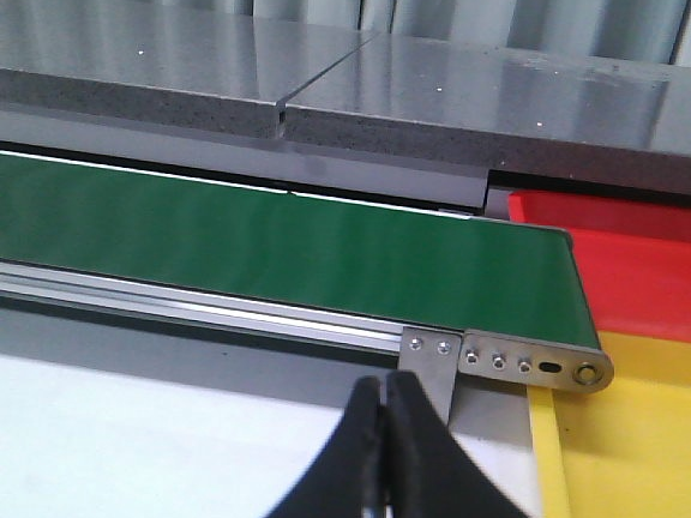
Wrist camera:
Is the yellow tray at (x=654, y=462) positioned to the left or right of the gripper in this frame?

Right.

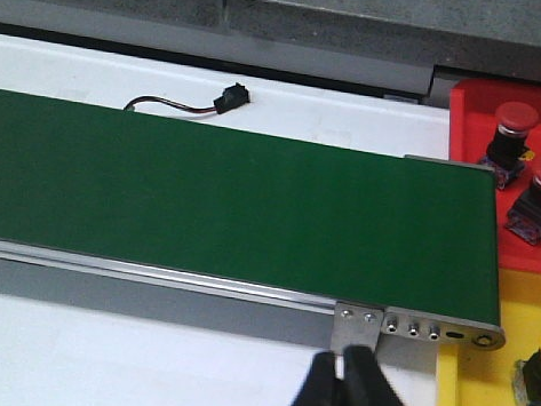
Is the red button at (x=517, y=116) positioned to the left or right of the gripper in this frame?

Right.

